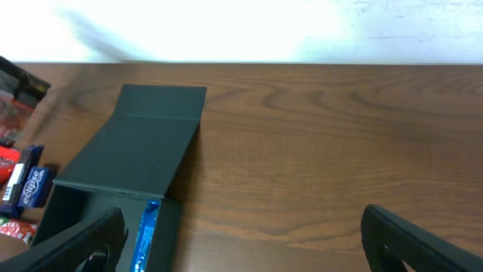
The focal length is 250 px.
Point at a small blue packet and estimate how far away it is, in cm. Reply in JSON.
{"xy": [35, 187], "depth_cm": 46.6}
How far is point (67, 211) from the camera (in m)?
0.43
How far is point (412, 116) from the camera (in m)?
0.44
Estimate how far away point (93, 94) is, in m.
0.56
